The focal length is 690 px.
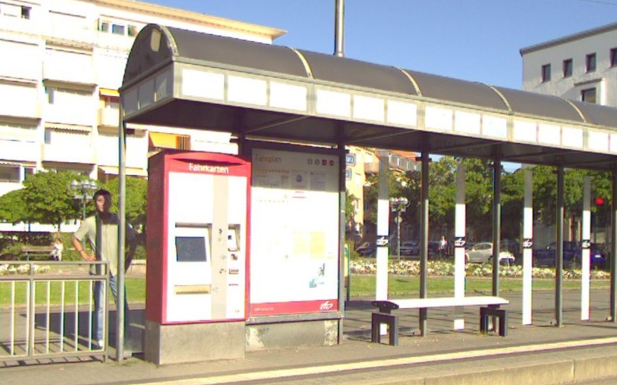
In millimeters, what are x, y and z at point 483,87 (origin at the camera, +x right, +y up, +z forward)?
(1869, 1081, 7582)

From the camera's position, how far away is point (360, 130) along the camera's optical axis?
8285 millimetres

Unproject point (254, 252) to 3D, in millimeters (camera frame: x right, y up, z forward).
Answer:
(-577, -611, 7269)

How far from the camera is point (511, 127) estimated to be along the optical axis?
776 cm

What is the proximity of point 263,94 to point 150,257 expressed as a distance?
1859mm

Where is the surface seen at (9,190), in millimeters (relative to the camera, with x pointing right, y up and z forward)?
(-17461, 140, 39375)

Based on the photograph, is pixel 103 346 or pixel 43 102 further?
pixel 43 102

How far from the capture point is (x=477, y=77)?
782 centimetres

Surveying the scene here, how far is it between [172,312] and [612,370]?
459 cm

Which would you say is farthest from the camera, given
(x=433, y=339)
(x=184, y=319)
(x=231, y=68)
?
(x=433, y=339)

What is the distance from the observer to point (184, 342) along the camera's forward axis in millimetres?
6377

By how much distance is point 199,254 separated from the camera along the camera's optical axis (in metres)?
6.54

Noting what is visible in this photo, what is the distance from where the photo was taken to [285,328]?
7536 mm

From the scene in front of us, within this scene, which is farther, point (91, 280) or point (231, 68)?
point (91, 280)

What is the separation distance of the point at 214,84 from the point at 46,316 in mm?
6521

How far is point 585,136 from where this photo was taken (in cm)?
842

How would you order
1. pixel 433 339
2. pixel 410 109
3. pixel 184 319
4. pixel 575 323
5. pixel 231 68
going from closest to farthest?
pixel 231 68
pixel 184 319
pixel 410 109
pixel 433 339
pixel 575 323

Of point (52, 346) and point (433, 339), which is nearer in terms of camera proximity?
point (52, 346)

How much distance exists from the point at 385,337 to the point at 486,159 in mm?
3015

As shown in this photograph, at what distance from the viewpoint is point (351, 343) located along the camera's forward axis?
7603 millimetres

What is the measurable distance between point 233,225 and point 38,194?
97.7 ft

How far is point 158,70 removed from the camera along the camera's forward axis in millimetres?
5618

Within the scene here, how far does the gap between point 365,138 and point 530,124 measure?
1.85m
